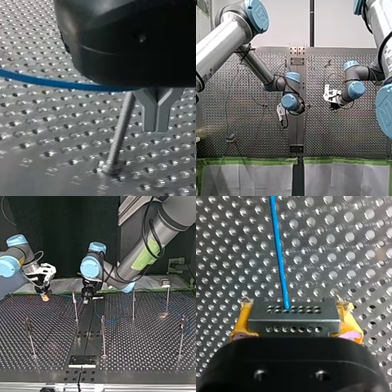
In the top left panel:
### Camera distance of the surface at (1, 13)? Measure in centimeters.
47.4 centimeters.

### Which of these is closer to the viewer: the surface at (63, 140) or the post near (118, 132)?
The post near (118, 132).

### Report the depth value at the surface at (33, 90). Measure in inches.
12.5 inches.

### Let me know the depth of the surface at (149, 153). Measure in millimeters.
269 millimeters.

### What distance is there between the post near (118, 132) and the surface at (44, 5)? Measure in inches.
15.0 inches.

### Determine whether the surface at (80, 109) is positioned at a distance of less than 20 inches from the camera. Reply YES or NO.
YES.

